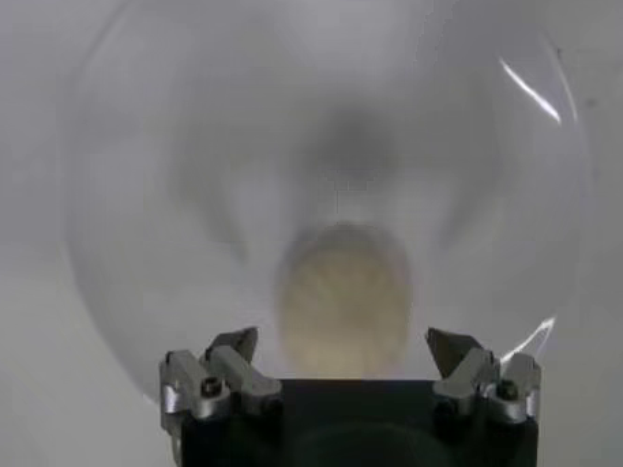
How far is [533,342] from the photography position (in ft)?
0.988

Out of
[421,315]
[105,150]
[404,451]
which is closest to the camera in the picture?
[404,451]

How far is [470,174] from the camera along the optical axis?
28.9cm

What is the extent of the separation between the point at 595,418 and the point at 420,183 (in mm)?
212

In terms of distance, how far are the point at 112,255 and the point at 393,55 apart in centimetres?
21.0

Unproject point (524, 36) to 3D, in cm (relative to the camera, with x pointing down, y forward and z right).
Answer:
(-12.6, 28.0, 13.6)

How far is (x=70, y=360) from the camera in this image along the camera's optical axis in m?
0.276

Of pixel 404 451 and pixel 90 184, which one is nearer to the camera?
pixel 404 451

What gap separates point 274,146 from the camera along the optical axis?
10.86 inches

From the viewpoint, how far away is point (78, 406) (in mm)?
278

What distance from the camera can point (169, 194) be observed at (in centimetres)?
27.1

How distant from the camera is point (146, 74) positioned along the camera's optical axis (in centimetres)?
25.8

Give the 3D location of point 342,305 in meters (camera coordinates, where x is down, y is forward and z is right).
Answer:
(0.046, 0.283, 0.020)

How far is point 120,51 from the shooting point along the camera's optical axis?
25.3 cm

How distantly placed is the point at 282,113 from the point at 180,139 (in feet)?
0.208

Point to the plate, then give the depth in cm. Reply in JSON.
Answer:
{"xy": [156, 184], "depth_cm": 26.9}

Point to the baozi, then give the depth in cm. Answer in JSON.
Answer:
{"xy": [342, 300], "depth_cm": 28.3}

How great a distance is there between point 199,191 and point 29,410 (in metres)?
0.170

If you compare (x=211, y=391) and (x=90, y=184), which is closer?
(x=211, y=391)
